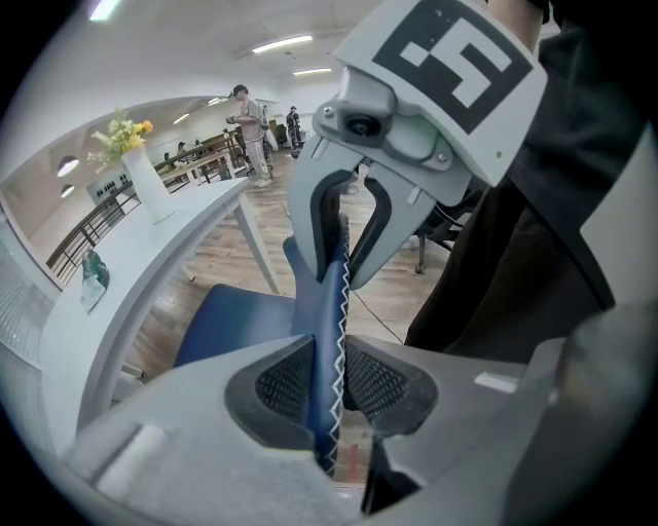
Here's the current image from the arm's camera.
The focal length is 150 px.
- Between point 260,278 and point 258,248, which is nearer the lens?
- point 258,248
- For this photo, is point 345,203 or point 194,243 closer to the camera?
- point 194,243
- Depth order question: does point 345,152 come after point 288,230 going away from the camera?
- no
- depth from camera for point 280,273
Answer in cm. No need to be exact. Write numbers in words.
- one hundred nineteen centimetres
